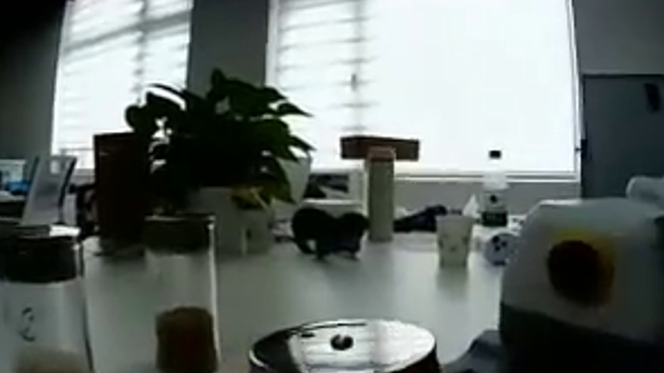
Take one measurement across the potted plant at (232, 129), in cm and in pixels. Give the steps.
Real size ≈ 32.7 cm
Endpoints: (161, 205), (273, 88)
Apparent size = √((273 − 161)² + (205 − 88)²) = 162 px
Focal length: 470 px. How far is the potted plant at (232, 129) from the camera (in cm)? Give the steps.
Depth = focal length × real size / apparent size = 470 × 32.7 / 162 = 94.9 cm
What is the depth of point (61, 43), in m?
3.639
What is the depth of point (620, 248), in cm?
14.4
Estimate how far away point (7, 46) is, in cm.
397.6
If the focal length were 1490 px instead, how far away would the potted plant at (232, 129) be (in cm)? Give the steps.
Depth = focal length × real size / apparent size = 1490 × 32.7 / 162 = 300.8 cm
